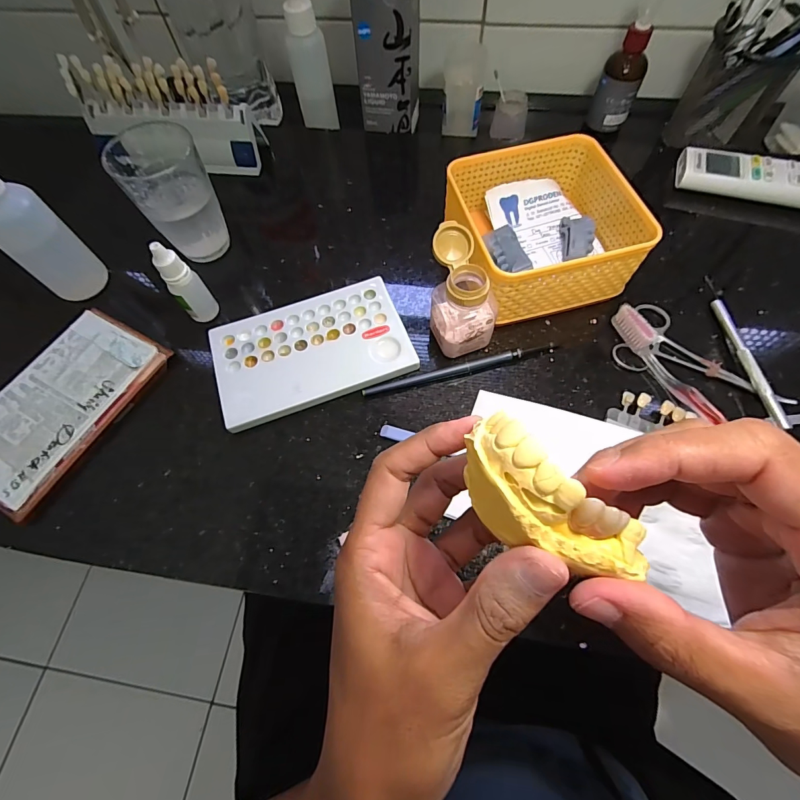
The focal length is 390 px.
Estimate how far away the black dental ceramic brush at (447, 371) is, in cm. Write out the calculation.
Edge pixels: (361, 395), (556, 345)
True size across the view ≈ 15.8 cm
Size in pixels = √((556 − 361)² + (395 − 345)²) = 201 px
Distance from the camera = focal length × true size / size in pixels = 390 × 15.8 / 201 = 30.7 cm
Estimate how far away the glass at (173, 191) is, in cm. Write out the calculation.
Edge pixels: (125, 129), (228, 249)
True size across the view ≈ 13.6 cm
Size in pixels = √((228 − 125)² + (249 − 129)²) = 158 px
Distance from the camera = focal length × true size / size in pixels = 390 × 13.6 / 158 = 33.6 cm
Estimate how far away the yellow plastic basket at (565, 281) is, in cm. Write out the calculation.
Edge pixels: (471, 259), (653, 214)
True size across the view ≈ 15.6 cm
Size in pixels = √((653 − 471)² + (259 − 214)²) = 187 px
Distance from the camera = focal length × true size / size in pixels = 390 × 15.6 / 187 = 32.5 cm
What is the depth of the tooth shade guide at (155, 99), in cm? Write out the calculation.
Edge pixels: (56, 56), (258, 175)
True size across the view ≈ 23.3 cm
Size in pixels = √((258 − 56)² + (175 − 56)²) = 234 px
Distance from the camera = focal length × true size / size in pixels = 390 × 23.3 / 234 = 38.8 cm
